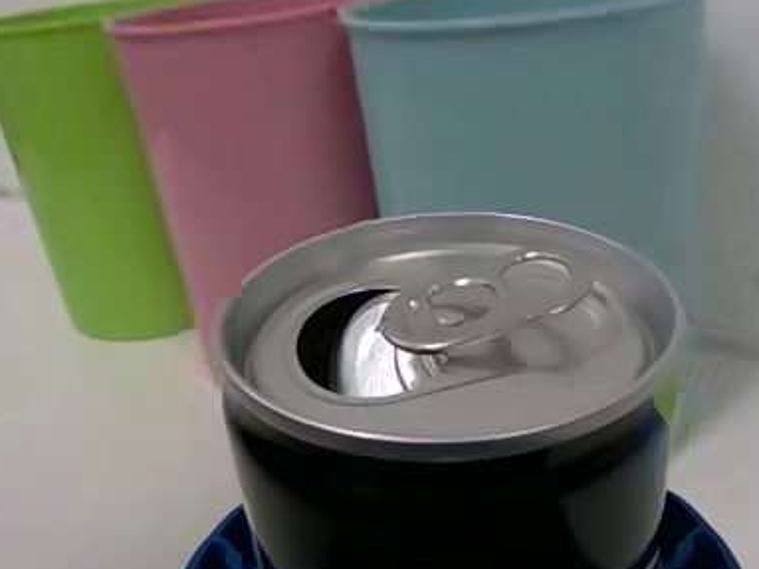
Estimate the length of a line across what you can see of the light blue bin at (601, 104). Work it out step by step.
True size ≈ 14.0 cm
Edge pixels: (363, 108), (695, 130)
Size in pixels = sqrt((695 - 363)^2 + (130 - 108)^2) = 333 px
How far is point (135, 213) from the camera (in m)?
0.513
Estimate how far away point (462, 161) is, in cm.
30.5
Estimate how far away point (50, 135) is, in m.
0.495
